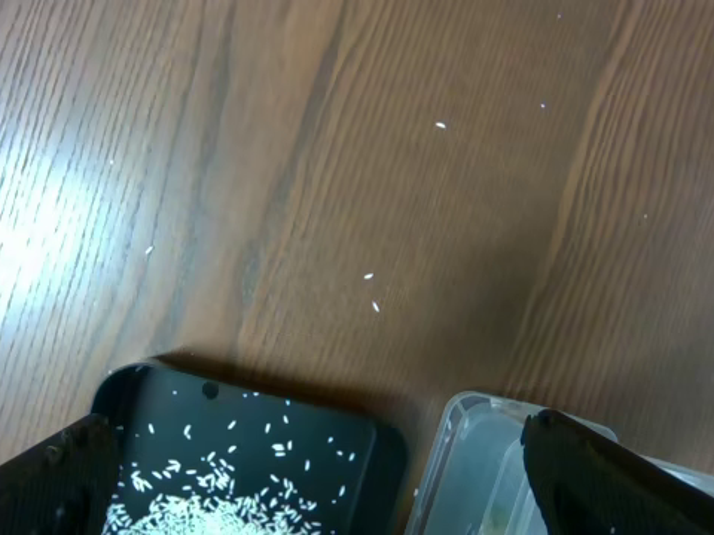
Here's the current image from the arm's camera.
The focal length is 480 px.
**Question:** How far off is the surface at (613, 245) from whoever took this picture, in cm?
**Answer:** 37.6cm

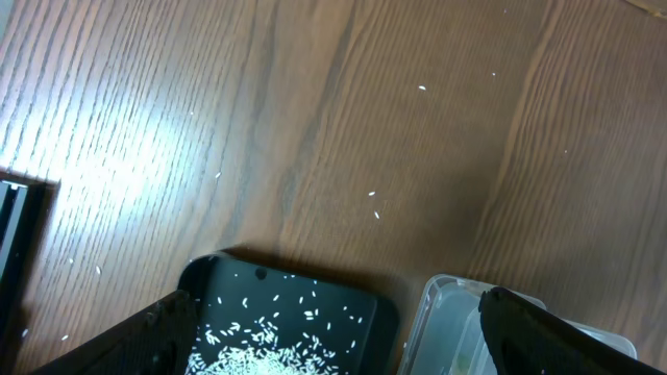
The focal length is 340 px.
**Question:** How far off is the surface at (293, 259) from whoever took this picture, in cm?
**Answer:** 31.9cm

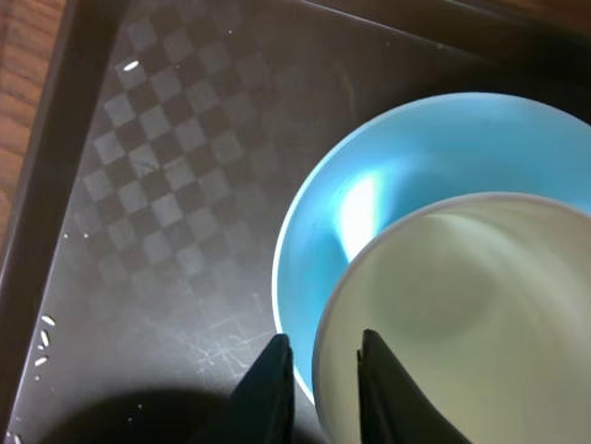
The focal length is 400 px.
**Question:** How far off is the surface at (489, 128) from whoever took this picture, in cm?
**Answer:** 11.8cm

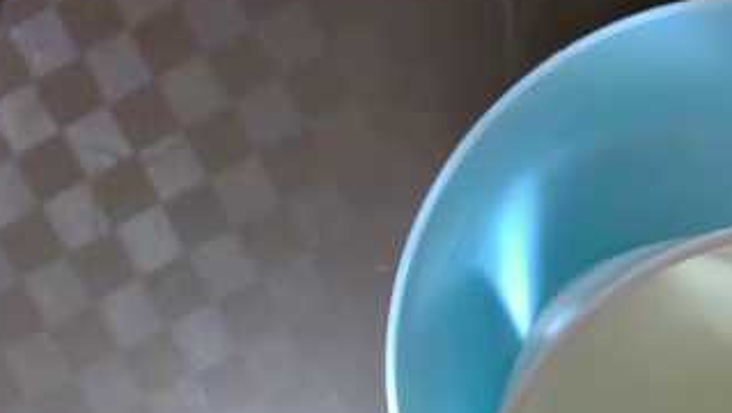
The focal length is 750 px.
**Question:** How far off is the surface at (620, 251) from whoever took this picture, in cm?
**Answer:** 15.4cm

